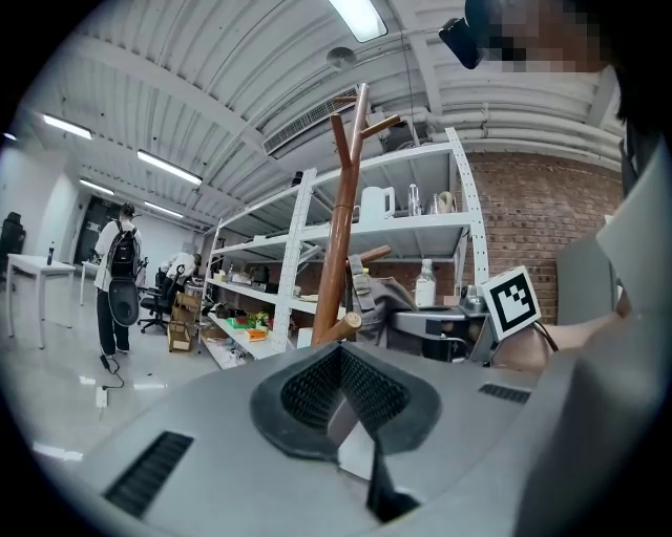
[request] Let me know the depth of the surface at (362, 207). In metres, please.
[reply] 0.830 m
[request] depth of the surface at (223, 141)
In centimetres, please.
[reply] 159.5 cm
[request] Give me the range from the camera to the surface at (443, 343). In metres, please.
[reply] 0.181 m
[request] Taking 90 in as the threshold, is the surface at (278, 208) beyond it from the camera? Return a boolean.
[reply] False
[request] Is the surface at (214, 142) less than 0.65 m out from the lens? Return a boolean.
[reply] False
